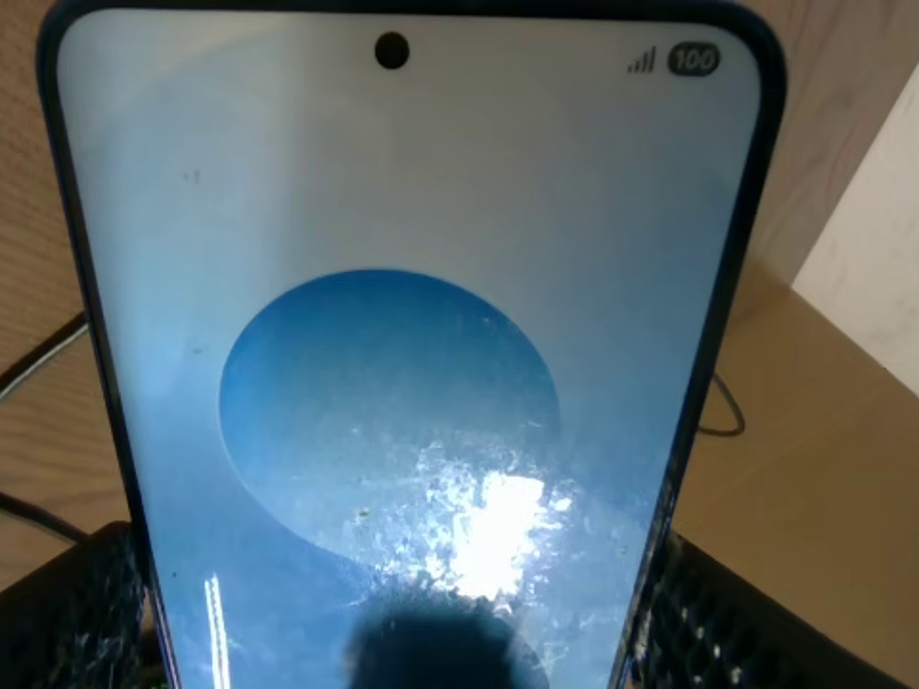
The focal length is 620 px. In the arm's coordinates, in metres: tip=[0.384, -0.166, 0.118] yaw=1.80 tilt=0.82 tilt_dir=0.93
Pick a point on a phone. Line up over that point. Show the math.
Phone: at (397, 345)
Spot straight below the gripper: (395, 564)
Offset right in the picture ≈ 0.010 m
Offset up in the picture ≈ 0.038 m
Picture right, in the arm's axes = (cos(yaw), sin(yaw)) = (cos(1.80), sin(1.80)) = (-0.227, 0.974)
Picture up, in the arm's axes = (-sin(yaw), cos(yaw)) = (-0.974, -0.227)
Move = offset right × picture right + offset up × picture up = 0.010 × (-0.227, 0.974) + 0.038 × (-0.974, -0.227) = (-0.039, 0.001) m
New position = tip + move = (0.384, -0.166) + (-0.039, 0.001) = (0.345, -0.165) m
Distance to move = √((-0.039)² + 0.001²) = 0.039 m
Lined up already (within 0.02 m)? 0.039 ≥ 0.02, so no
